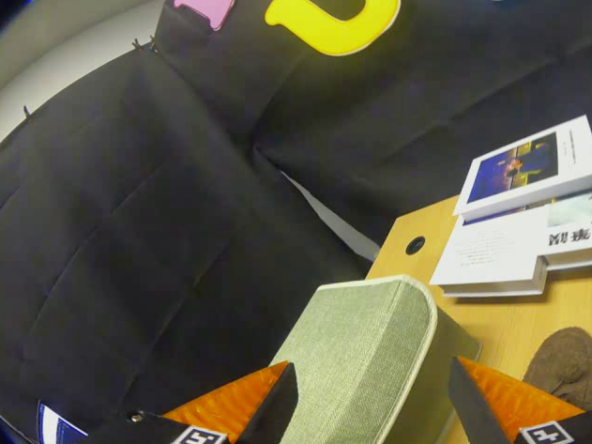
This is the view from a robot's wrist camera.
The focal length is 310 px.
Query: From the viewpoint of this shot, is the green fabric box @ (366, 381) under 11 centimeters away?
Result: Nope
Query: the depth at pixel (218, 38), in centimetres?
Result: 84.5 centimeters
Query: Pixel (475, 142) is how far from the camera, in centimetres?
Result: 57.9 centimeters
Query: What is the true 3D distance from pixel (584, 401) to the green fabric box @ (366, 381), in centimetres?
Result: 21.9 centimeters
